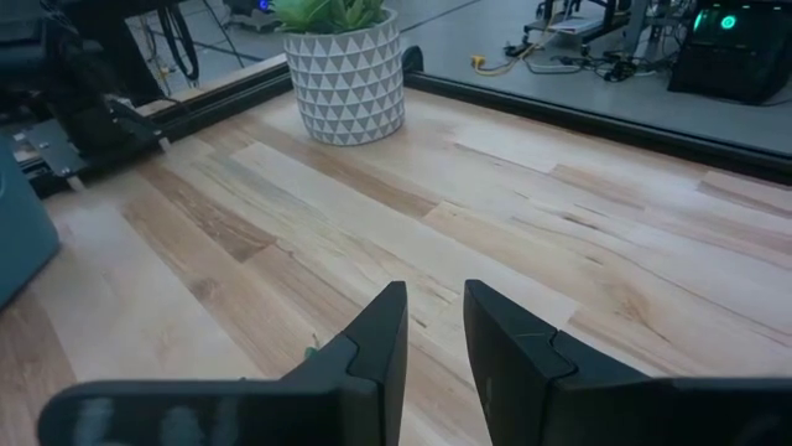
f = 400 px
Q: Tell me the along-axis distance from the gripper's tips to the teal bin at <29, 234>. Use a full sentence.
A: Projected onto the approach axis, the distance from the fingertips to the teal bin at <29, 234> comes to 0.222 meters.
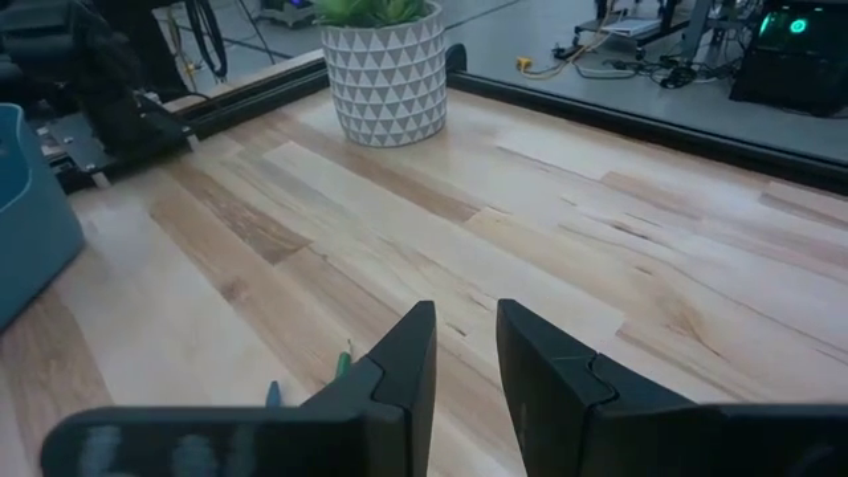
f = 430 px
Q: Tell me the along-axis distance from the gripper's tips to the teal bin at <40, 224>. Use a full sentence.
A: Projected onto the approach axis, the distance from the fingertips to the teal bin at <40, 224> comes to 0.225 meters.
